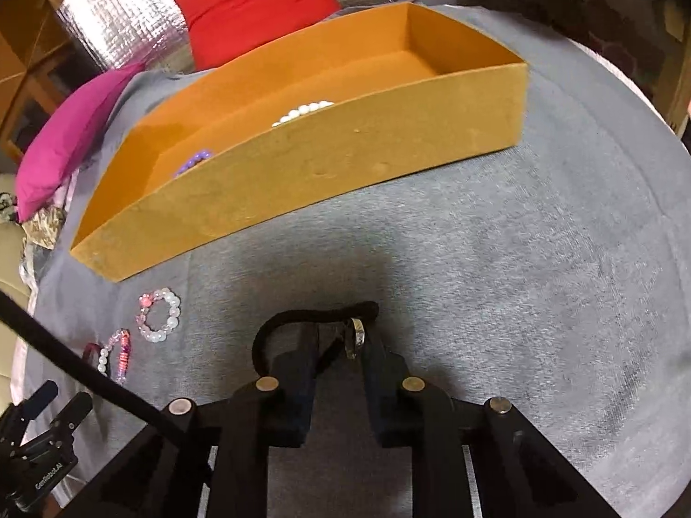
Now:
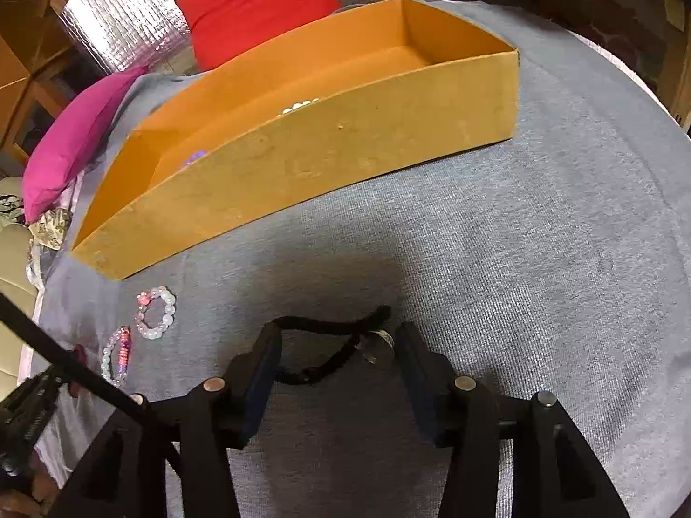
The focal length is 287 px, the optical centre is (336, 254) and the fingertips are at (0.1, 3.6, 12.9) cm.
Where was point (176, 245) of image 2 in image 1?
[181, 245]
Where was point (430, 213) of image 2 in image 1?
[439, 218]
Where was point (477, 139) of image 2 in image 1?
[484, 146]
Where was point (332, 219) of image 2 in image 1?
[344, 222]
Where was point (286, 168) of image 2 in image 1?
[300, 170]
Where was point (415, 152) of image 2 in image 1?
[426, 157]
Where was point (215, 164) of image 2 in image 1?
[225, 165]
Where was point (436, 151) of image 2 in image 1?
[445, 156]
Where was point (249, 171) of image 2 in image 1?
[262, 171]
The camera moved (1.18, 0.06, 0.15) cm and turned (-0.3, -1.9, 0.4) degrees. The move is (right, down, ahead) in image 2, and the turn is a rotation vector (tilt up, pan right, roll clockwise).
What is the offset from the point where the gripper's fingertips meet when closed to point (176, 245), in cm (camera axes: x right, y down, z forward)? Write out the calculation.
In image 1: (181, 245)
Lens distortion: too large to triangulate
Depth ≈ 19.4 cm
Right of the camera ≈ -12.1 cm
Down from the camera ≈ -0.7 cm
From the fingertips = (right, down, depth) - fingertips = (-12.1, -0.7, 19.4) - (0.1, 3.6, 12.9) = (-12.2, -4.3, 6.5) cm
Between the fingers? no
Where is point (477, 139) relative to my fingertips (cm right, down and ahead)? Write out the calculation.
In image 1: (484, 146)
Lens distortion: too large to triangulate
Depth ≈ 14.5 cm
Right of the camera ≈ 8.3 cm
Down from the camera ≈ -6.9 cm
From the fingertips = (right, down, depth) - fingertips = (8.3, -6.9, 14.5) - (0.1, 3.6, 12.9) = (8.2, -10.5, 1.6) cm
Between the fingers? no
